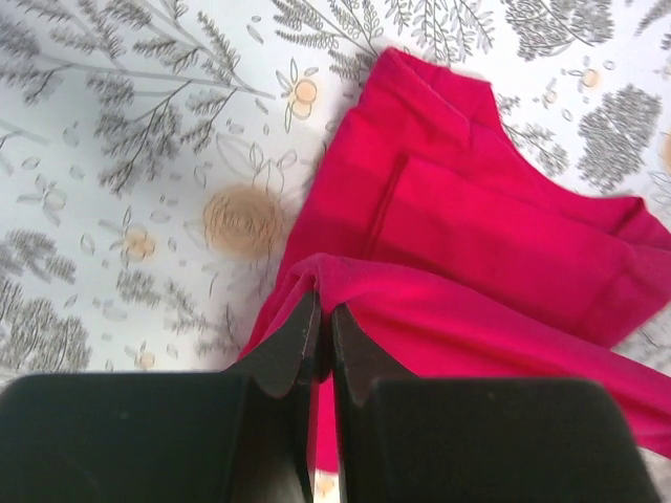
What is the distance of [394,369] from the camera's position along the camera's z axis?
8.0 centimetres

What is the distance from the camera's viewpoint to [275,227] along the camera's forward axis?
0.215 m

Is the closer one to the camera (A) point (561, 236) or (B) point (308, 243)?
(B) point (308, 243)

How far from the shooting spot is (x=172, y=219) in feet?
0.660

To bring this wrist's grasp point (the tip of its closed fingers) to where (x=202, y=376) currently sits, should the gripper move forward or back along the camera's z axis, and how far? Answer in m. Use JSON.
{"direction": "back", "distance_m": 0.116}

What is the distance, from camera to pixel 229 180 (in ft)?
0.660

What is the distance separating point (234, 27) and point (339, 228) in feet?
0.345

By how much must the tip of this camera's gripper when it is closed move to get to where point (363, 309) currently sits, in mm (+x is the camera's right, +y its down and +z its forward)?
(16, 4, 18)

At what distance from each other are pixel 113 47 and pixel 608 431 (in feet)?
0.675

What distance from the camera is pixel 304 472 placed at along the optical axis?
66 millimetres

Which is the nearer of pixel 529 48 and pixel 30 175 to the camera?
pixel 30 175

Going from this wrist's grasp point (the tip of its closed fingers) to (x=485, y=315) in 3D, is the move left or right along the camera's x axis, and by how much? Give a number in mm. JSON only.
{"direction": "right", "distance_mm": 79}

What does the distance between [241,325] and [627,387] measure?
0.656 ft

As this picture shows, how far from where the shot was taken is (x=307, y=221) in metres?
0.214

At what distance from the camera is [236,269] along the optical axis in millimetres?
218

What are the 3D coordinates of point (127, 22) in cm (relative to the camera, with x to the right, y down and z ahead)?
(-8.3, -9.7, 17.0)

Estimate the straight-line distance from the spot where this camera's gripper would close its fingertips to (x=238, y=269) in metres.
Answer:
0.083

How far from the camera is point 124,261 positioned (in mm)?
202

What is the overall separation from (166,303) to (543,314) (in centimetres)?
23.1

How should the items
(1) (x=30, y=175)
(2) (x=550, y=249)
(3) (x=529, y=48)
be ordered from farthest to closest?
(2) (x=550, y=249) → (3) (x=529, y=48) → (1) (x=30, y=175)

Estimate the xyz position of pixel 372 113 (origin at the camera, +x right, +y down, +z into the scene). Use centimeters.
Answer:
(2.2, -7.0, 20.2)

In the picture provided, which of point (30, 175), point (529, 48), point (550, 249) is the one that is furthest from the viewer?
point (550, 249)

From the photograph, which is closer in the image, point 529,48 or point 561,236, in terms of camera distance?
point 529,48

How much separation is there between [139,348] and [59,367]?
0.041 m

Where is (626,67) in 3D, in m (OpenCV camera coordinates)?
(0.172, -0.108, 0.233)

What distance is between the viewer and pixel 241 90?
18.9cm

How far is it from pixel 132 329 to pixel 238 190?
0.305ft
